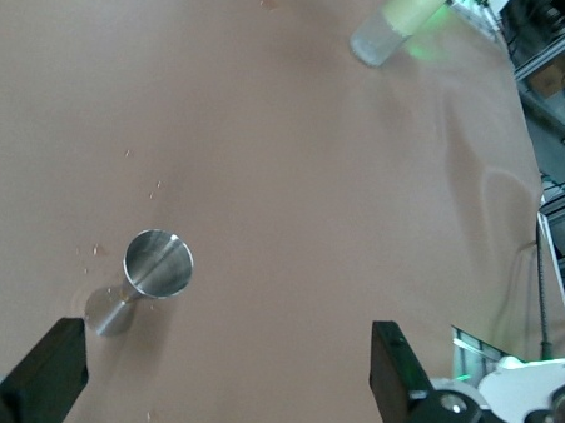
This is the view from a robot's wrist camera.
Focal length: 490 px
Measured sideways from the fingers, the position of the small metal jigger is 0.062 m left.
The along-axis distance from the fingertips to the small metal jigger works out to 0.173 m.
